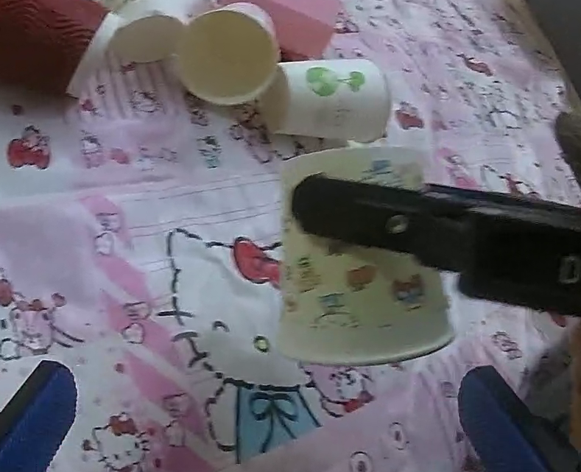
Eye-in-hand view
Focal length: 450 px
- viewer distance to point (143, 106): 28.6 centimeters.
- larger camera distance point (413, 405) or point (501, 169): Point (501, 169).
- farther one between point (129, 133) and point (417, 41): Point (417, 41).
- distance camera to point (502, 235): 8.9 centimeters.
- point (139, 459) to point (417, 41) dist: 50.1 centimeters.
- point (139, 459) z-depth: 17.9 centimeters.
